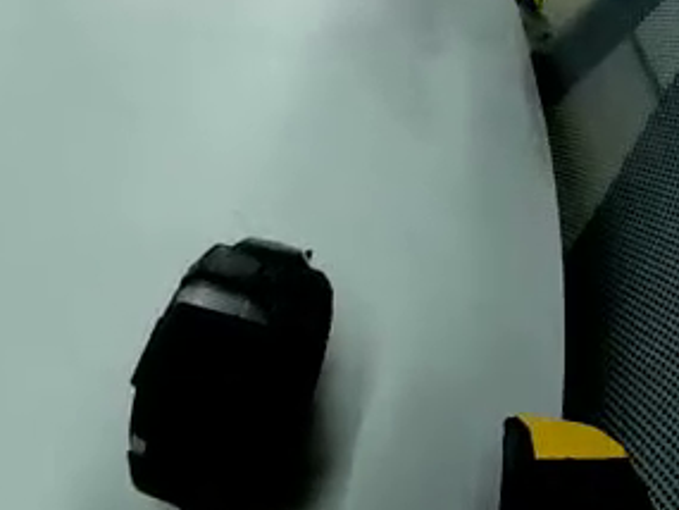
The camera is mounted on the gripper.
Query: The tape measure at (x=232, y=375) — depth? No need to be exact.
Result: around 12 centimetres
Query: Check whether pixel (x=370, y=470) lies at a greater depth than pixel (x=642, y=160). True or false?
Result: false
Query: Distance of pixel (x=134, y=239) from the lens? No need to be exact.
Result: around 23 centimetres
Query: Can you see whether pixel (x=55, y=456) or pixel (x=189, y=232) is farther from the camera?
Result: pixel (x=189, y=232)
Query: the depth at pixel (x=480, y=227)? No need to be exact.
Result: around 27 centimetres
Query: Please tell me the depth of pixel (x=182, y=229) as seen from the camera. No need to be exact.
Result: around 23 centimetres
